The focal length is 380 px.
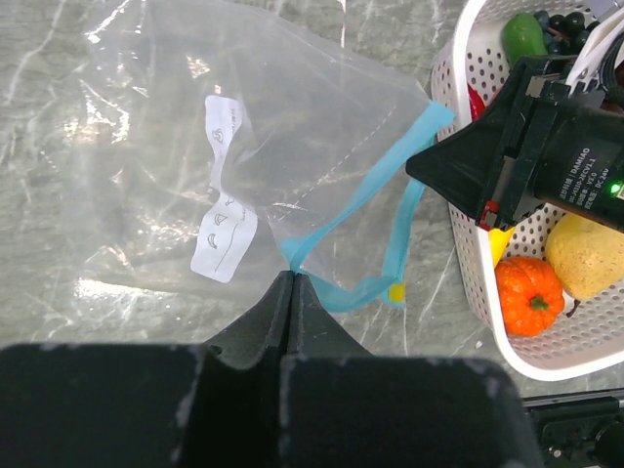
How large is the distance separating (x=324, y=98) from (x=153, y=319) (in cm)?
26.0

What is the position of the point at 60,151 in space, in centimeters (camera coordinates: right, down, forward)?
(-21.2, -6.9, 31.8)

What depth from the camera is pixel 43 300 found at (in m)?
0.333

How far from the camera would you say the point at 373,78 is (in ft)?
1.183

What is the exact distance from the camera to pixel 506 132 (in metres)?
0.220

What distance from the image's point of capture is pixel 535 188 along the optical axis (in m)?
0.220

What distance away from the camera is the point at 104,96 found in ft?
1.045

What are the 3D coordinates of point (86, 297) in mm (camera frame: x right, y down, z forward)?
(-202, 57, 339)

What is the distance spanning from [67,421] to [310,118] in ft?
1.140

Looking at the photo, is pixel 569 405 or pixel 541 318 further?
pixel 569 405

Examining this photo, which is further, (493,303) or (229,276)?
(229,276)

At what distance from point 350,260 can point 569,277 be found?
217 mm

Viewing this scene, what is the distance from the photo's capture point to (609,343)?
0.372 m

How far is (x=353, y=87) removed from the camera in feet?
1.175

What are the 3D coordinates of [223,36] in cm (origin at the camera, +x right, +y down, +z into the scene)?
(-7.7, -17.1, 32.9)

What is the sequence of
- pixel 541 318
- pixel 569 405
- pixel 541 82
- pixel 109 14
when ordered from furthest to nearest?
pixel 569 405
pixel 541 318
pixel 109 14
pixel 541 82

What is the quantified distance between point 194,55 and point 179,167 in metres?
0.097

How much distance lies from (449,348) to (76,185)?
405mm

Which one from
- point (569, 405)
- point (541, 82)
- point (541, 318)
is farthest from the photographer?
point (569, 405)

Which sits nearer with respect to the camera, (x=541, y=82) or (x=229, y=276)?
(x=541, y=82)

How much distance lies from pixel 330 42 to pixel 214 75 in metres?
0.110

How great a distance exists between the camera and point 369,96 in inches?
14.26

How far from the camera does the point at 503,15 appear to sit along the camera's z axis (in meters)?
0.349
